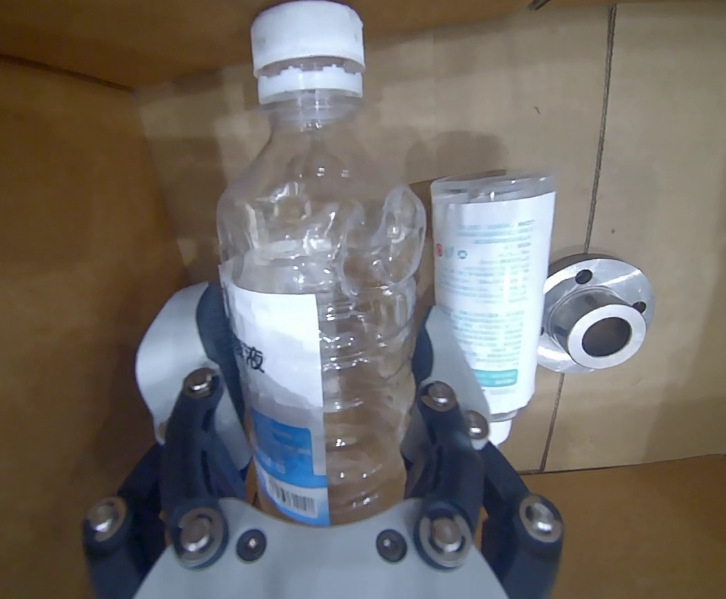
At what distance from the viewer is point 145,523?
63 millimetres

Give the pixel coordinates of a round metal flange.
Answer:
[596, 324]

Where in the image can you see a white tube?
(496, 291)

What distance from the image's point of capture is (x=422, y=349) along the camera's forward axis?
0.356 feet

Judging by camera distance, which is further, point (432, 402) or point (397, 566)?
point (432, 402)

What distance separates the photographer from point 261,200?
8.7cm

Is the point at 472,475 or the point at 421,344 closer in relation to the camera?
the point at 472,475

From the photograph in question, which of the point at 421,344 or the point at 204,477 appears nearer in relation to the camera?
the point at 204,477

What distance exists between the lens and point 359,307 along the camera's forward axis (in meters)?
0.094

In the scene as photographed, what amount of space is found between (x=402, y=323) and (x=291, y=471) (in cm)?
6.2

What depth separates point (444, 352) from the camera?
10.4 cm

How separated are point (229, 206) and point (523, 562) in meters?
0.108

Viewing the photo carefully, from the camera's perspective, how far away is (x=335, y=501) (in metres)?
0.110

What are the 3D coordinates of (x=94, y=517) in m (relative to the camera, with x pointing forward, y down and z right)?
(0.061, 0.048, -0.058)

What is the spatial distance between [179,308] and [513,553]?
0.346 feet

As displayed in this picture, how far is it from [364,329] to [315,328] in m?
0.014

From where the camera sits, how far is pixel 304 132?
92 millimetres

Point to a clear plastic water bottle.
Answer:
[317,291]

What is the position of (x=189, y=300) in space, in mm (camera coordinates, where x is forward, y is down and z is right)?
(102, 0, -56)

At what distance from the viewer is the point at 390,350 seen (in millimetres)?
104
